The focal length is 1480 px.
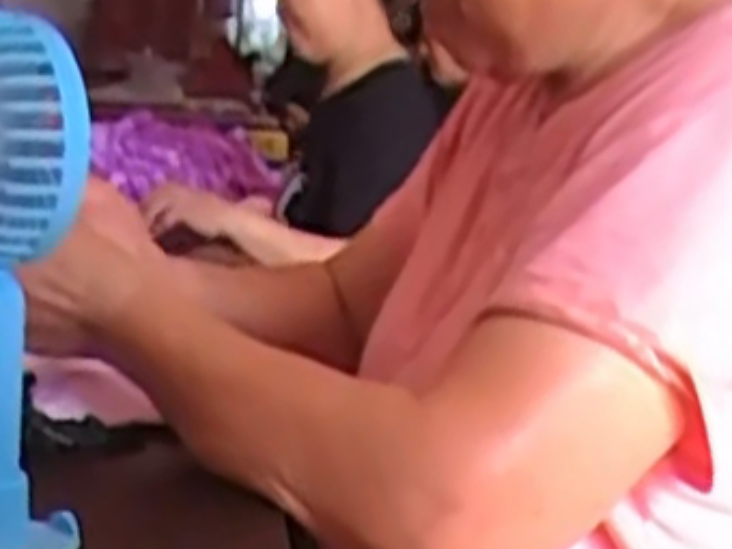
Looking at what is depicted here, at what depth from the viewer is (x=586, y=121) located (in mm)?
852

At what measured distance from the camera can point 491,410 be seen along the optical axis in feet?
2.285

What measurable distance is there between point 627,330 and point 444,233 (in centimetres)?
27.6

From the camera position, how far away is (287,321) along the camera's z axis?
112.6 centimetres

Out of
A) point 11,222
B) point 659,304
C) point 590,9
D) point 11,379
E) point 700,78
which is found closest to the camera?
point 11,222

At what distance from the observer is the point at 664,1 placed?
904mm

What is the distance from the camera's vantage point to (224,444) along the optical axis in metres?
0.740

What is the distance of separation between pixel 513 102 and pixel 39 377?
0.356 metres

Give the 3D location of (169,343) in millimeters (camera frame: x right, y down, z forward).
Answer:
(-107, 37, 799)

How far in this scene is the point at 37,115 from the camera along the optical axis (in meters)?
0.561

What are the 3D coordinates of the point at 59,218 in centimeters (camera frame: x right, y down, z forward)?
(-11.9, -2.2, 57.0)

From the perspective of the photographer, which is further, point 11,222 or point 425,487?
point 425,487

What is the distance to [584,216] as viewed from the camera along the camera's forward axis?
74.4 centimetres

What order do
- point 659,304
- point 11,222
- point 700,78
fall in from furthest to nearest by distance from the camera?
1. point 700,78
2. point 659,304
3. point 11,222

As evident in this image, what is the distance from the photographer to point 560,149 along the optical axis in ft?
2.886

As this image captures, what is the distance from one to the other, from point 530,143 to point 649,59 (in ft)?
0.293

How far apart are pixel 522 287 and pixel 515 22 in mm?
222

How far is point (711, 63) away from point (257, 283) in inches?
16.29

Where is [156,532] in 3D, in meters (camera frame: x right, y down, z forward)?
(-0.105, 0.129, 0.733)

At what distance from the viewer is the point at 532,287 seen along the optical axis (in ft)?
2.394

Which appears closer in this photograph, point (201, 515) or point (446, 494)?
point (446, 494)

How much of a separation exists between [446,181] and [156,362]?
11.03 inches
